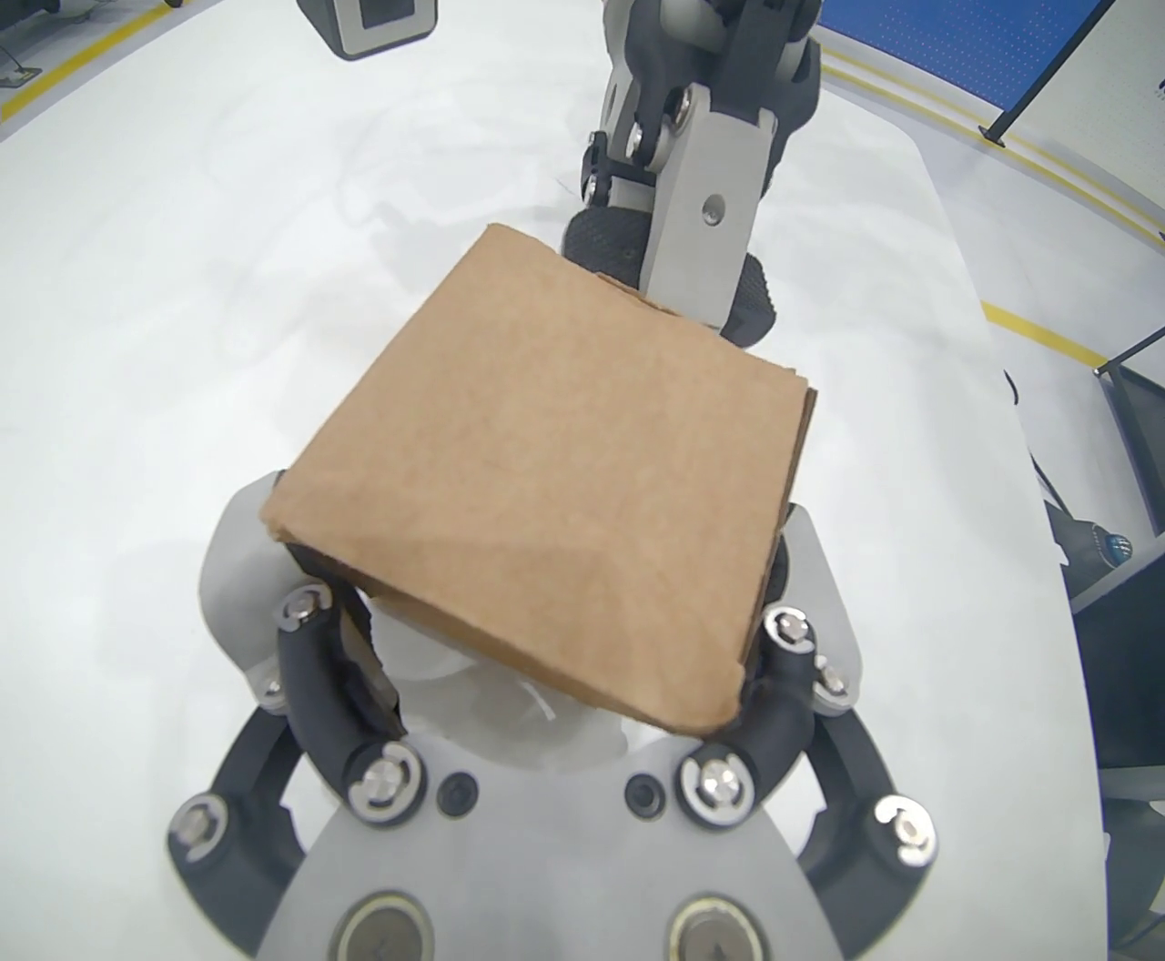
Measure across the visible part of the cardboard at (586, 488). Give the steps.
Real span ≈ 8.5 cm
Opposite edges: (365, 375), (764, 579)
Span in the image = √((764 − 365)² + (579 − 375)²) = 448 px
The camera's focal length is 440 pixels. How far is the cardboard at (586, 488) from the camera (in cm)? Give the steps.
Distance = focal length × real span / span in the image = 440 × 8.5 / 448 = 8.3 cm
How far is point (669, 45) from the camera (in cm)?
9.6
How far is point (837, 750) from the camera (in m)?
0.073
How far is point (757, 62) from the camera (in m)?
0.092
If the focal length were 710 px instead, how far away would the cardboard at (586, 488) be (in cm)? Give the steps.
Distance = focal length × real span / span in the image = 710 × 8.5 / 448 = 13.5 cm
